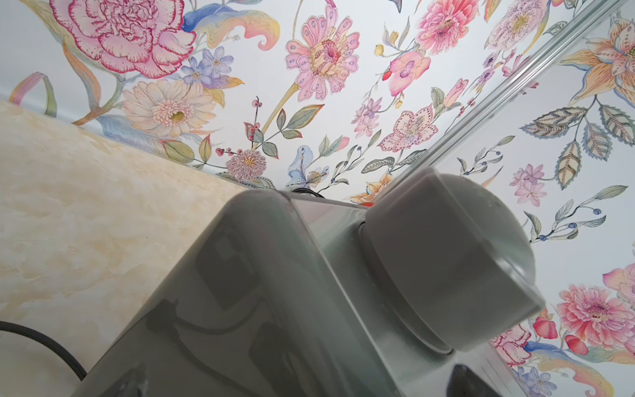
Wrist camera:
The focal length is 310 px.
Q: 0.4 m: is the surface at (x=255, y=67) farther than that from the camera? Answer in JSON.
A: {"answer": true}
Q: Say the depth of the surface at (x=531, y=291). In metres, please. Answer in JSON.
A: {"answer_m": 0.129}
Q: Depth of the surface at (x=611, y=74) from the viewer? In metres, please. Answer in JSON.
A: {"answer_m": 0.717}
